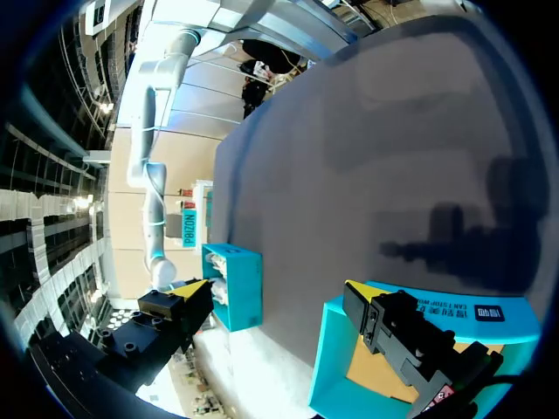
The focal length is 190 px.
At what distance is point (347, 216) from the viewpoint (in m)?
0.388

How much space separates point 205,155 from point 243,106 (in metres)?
1.019

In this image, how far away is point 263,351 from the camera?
2.107 metres

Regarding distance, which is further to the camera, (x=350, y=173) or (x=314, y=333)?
(x=314, y=333)

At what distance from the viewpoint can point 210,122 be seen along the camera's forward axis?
217.7 centimetres

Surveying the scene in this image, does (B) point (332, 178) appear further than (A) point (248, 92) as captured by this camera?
No

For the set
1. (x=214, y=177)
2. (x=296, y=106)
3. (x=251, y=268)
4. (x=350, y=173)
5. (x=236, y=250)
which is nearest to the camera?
(x=350, y=173)

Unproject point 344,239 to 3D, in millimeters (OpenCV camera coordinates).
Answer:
(148, 57, 390)

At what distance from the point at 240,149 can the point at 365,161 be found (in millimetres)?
663

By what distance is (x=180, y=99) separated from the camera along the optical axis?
190.1cm

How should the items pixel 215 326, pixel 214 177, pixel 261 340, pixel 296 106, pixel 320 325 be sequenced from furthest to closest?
1. pixel 215 326
2. pixel 261 340
3. pixel 214 177
4. pixel 296 106
5. pixel 320 325

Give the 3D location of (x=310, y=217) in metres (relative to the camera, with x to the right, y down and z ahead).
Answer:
(0.085, 0.010, 0.479)

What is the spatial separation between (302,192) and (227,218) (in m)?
0.559

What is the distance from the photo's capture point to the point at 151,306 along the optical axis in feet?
0.203

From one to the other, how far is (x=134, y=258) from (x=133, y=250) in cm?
12.6

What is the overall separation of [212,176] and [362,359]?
246.7 cm

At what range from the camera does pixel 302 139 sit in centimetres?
51.0

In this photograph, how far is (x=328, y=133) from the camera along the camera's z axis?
16.96 inches

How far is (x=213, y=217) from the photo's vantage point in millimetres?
1157

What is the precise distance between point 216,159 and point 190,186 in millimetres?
1248

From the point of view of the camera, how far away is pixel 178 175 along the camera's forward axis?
6.847ft

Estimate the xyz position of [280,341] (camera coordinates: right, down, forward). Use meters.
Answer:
(0.010, 0.458, 0.547)

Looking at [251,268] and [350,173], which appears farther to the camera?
[251,268]
